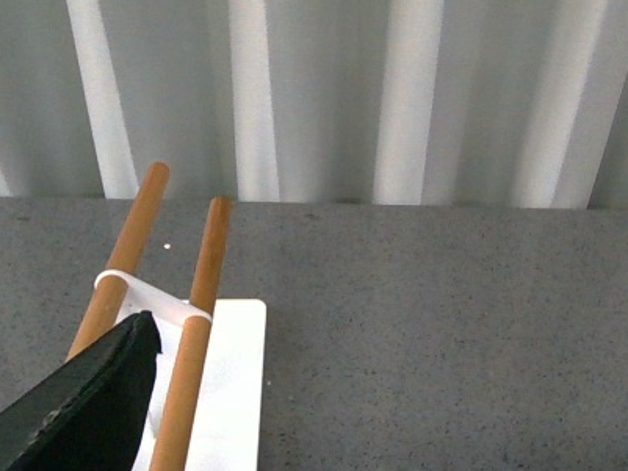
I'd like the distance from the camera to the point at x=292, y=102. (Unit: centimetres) I'd say 59.5 cm.
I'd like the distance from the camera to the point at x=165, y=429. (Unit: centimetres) I'd say 26.2 cm.
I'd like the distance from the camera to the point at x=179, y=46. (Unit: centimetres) I'd say 59.7 cm.
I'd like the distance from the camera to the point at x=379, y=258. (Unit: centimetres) I'd say 58.1 cm.
